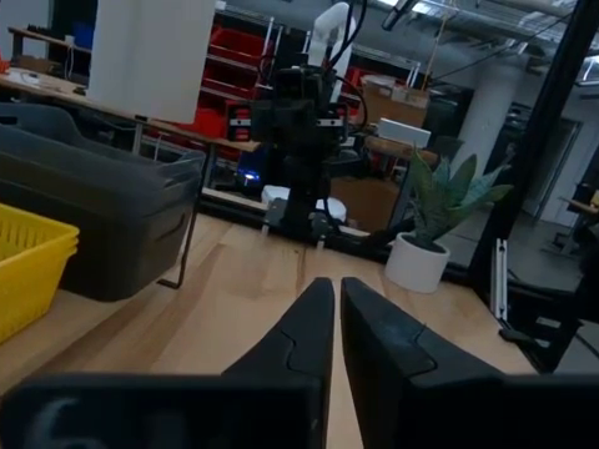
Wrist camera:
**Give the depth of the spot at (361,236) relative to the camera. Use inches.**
32.6

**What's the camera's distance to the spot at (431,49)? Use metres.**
4.490

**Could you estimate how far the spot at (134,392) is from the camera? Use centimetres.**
3.4

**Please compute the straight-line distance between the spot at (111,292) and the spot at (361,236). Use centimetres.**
55.6

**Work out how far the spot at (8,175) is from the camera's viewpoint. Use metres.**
0.333

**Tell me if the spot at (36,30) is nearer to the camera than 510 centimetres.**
Yes

